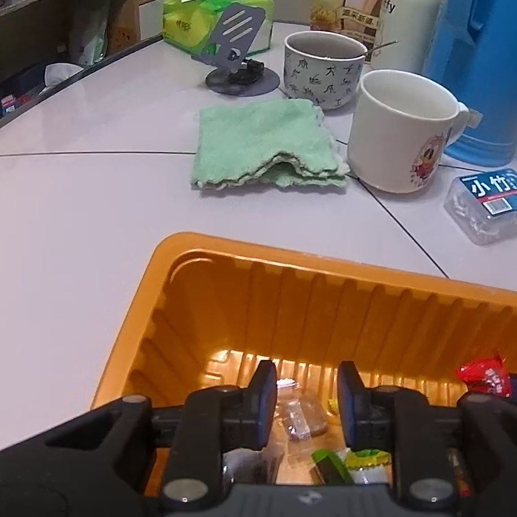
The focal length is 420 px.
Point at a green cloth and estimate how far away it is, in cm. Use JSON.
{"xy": [265, 143], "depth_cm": 33.8}
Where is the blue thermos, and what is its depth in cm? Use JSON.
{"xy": [513, 36], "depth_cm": 30.4}
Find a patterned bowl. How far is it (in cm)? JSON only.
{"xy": [324, 70], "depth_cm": 38.1}
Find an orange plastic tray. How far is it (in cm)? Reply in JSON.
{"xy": [378, 272], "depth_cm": 21.3}
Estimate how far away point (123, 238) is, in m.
0.292
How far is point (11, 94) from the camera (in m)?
0.818
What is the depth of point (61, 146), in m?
0.354
